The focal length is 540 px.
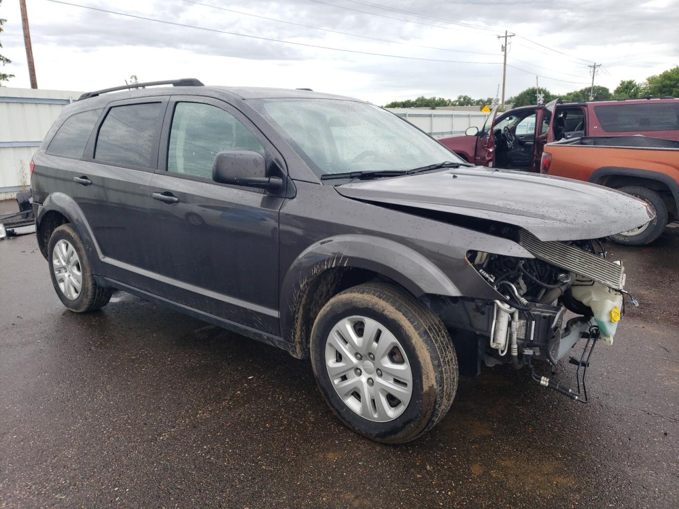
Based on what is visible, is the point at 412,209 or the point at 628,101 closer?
the point at 412,209

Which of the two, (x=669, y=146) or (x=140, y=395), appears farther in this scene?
(x=669, y=146)

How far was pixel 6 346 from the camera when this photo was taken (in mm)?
4195

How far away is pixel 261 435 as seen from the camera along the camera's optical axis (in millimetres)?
2918

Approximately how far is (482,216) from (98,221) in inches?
120

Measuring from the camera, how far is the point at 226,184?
318cm

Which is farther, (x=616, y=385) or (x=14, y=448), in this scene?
(x=616, y=385)

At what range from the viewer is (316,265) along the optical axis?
9.36 feet

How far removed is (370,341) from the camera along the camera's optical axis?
107 inches

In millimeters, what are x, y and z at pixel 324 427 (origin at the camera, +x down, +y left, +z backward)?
(953, 80, -2994)

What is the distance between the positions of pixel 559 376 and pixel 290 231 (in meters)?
2.05

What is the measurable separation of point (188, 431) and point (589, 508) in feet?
6.57

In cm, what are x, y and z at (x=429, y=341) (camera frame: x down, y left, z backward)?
(41, -43, -255)

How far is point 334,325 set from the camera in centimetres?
284

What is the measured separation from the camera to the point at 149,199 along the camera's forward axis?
3680mm

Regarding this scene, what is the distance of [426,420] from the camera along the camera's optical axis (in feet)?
8.56

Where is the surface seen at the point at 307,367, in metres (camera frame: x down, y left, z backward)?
(0.78, 0.22, -3.75)

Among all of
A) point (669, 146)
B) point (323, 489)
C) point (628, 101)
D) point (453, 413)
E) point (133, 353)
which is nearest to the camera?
point (323, 489)

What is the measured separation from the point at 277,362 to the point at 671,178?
5.50 metres

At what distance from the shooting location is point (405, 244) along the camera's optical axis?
2605mm

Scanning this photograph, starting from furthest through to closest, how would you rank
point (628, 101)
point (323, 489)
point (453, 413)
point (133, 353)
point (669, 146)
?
point (628, 101)
point (669, 146)
point (133, 353)
point (453, 413)
point (323, 489)

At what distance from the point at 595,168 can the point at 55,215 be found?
631 cm

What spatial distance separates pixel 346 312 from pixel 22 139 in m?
12.4
